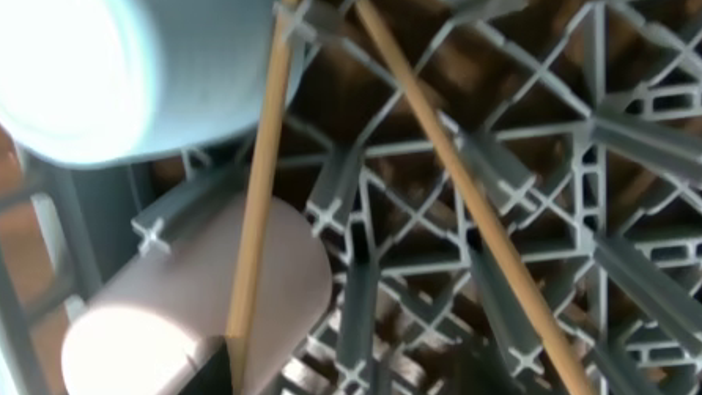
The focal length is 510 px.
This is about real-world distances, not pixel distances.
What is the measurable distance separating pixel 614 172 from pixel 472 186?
0.299ft

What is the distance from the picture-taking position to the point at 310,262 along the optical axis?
0.20 meters

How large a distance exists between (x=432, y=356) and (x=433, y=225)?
0.260ft

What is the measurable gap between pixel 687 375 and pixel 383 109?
0.602 ft

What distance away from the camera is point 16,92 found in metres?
0.12

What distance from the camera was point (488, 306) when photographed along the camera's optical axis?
18.1 cm

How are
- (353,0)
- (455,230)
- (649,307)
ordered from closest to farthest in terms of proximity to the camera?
(649,307) → (353,0) → (455,230)

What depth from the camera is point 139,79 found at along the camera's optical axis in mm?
120

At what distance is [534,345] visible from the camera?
0.489 ft

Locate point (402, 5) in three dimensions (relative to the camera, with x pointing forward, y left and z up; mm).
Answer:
(205, -21, 77)

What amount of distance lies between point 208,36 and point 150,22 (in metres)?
0.02

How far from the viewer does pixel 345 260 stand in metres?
0.23

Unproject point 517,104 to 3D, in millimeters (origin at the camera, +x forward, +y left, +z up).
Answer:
(210, -68, 38)

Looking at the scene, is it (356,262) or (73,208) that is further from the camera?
(356,262)

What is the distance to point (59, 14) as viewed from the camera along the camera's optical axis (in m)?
0.12

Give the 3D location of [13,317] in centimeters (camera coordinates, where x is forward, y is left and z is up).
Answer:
(15.7, 10.4, -3.7)

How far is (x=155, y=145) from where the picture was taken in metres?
0.14

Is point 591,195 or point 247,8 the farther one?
point 591,195

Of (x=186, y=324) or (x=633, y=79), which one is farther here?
(x=633, y=79)

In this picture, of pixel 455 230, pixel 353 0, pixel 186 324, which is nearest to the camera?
pixel 186 324

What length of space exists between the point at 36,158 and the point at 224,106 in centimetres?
7.8

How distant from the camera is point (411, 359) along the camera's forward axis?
0.26m

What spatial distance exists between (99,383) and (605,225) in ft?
0.64
